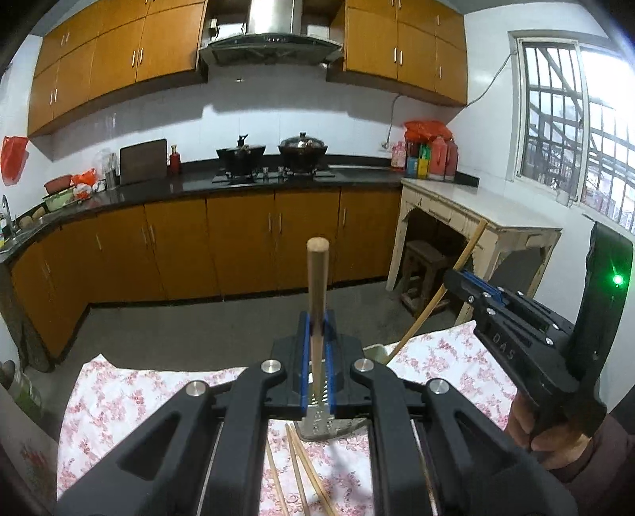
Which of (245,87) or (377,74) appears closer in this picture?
(377,74)

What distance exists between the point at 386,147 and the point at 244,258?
1463 mm

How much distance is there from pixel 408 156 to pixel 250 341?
1819mm

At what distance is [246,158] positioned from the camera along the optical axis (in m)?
1.30

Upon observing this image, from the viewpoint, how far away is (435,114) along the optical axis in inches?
70.61

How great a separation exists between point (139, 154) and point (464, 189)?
2.28 metres

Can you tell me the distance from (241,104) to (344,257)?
4.332ft

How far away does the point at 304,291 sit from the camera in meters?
1.67

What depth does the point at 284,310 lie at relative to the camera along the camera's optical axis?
1493 millimetres

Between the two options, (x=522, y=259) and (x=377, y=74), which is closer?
(x=522, y=259)

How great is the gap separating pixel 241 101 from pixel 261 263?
1.18m

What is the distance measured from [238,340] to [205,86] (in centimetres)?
172.8

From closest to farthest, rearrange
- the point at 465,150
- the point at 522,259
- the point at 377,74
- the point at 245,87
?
the point at 522,259
the point at 377,74
the point at 245,87
the point at 465,150

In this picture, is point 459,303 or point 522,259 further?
point 459,303

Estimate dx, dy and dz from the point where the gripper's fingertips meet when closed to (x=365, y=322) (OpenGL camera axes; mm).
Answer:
(296, -346, -1285)

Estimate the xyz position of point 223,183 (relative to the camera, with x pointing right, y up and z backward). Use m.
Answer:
(-0.507, 0.410, -1.220)

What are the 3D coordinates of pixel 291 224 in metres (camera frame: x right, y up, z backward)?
(-0.146, 0.201, -1.380)

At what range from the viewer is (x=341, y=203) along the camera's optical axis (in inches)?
54.98

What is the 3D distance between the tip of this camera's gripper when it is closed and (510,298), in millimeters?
166

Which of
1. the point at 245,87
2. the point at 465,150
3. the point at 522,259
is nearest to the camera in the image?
the point at 522,259

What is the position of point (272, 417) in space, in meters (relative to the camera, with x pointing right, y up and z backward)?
(-0.014, -0.051, -0.066)

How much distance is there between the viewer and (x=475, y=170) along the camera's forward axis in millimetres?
1574

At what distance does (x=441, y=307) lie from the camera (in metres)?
1.45

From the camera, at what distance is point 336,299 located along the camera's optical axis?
1.61 m

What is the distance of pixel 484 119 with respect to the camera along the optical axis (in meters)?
1.32

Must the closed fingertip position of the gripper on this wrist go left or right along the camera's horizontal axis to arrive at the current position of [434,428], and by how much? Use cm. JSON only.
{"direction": "right", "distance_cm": 3.4}

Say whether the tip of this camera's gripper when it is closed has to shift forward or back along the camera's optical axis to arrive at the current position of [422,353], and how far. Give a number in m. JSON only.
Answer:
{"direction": "forward", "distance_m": 0.334}
